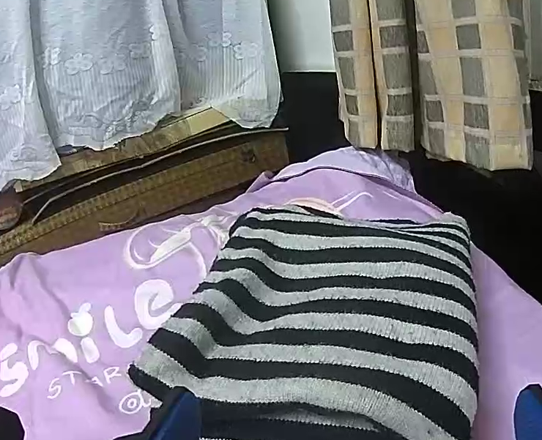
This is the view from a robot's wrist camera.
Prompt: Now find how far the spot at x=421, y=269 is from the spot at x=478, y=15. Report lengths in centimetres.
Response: That's roughly 33.6 centimetres.

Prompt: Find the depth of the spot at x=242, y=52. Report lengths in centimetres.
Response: Roughly 88.4 centimetres from the viewpoint.

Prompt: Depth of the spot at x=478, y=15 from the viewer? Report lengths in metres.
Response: 0.434 metres or so.

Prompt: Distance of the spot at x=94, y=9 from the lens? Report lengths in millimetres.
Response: That's 712 millimetres.

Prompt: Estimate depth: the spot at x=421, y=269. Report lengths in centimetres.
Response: 28.0 centimetres or so.

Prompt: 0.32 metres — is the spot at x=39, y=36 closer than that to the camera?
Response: No

